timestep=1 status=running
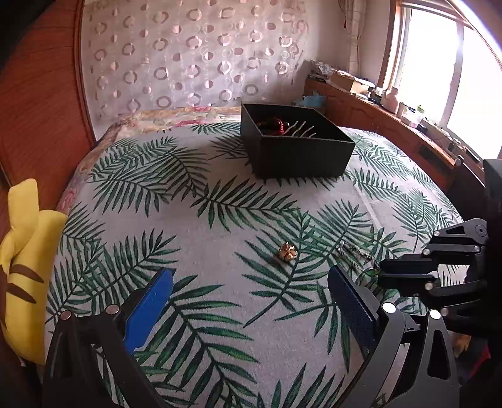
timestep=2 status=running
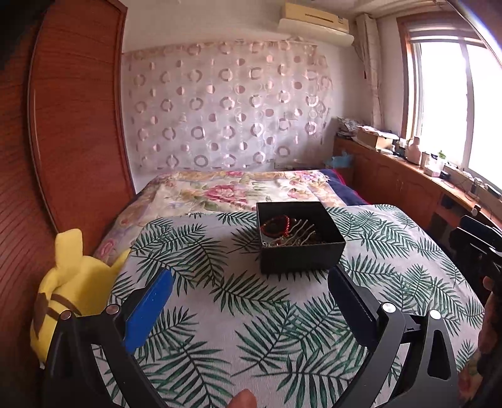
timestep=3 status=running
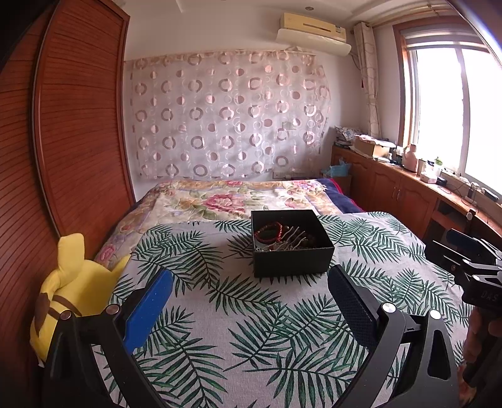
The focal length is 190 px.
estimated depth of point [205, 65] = 156.4 cm
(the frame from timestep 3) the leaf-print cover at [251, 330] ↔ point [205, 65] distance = 224.3 cm
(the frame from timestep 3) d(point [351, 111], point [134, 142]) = 266.0 cm
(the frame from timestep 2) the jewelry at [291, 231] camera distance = 32.6 cm
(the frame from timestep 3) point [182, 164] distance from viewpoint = 204.8 cm
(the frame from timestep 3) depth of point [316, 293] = 27.0 cm
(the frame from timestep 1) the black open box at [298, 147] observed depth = 20.2 cm
